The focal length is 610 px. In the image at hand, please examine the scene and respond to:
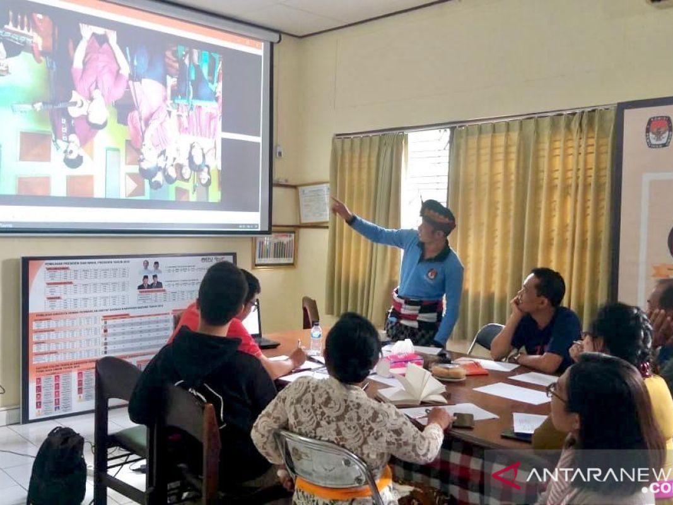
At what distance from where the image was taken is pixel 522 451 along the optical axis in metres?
1.68

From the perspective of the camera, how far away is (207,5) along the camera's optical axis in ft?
14.1

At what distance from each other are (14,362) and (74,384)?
0.38m

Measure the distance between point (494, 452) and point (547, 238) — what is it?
2.04 metres

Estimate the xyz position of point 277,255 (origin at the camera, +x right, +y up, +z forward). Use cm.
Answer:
(-49, -3, 504)

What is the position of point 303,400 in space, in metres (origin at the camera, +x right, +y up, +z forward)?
(-0.09, -0.39, 1.60)

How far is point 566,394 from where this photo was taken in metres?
1.37

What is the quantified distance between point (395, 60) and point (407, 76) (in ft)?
0.57

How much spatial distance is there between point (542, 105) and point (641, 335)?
2.17m

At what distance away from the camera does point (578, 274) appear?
3354 mm

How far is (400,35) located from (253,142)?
1346 millimetres

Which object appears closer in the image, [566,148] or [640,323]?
[640,323]

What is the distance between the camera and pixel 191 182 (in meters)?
4.35

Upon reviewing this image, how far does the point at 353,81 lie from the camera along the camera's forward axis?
4.70 meters

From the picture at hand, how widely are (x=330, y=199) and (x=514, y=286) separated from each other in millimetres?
1804

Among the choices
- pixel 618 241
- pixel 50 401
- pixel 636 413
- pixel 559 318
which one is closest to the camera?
pixel 636 413

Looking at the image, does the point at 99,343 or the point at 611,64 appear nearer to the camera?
the point at 611,64

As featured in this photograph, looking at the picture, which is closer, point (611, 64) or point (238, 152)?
point (611, 64)

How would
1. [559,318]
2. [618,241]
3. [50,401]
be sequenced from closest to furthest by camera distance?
[559,318] < [618,241] < [50,401]

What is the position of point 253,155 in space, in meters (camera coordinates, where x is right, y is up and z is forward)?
(-0.64, 0.74, 4.72)

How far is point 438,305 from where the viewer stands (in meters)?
3.38

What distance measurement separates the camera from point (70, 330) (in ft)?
12.6

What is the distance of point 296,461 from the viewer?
5.39 ft
